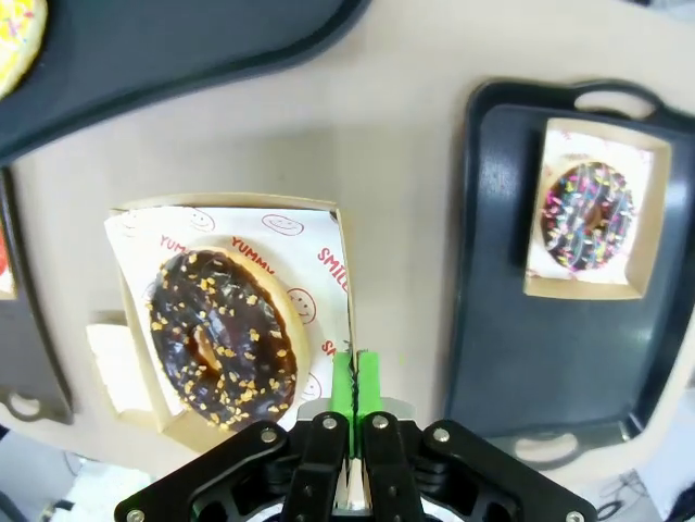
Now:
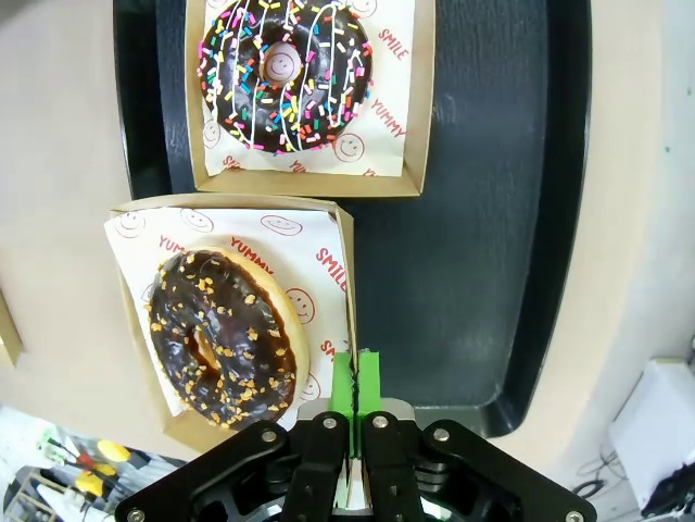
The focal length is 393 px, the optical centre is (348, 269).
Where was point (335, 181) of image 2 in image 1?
[594, 288]
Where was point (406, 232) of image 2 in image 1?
[610, 314]
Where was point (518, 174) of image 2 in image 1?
[667, 276]
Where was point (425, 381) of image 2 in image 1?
[593, 409]
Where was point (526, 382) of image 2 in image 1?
[652, 401]
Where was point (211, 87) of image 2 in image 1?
[555, 228]
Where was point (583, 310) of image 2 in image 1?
[681, 352]
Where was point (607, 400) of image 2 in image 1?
hidden
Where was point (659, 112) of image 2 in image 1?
out of view
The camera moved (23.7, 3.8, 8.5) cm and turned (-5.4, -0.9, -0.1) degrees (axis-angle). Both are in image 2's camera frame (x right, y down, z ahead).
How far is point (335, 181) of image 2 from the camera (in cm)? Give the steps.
Same point in image 1: (594, 288)
Lens distortion: too large to triangulate
Depth ≈ 22.2 cm
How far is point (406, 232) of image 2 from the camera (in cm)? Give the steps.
Same point in image 1: (610, 314)
Lens distortion: too large to triangulate
Depth ≈ 25.5 cm
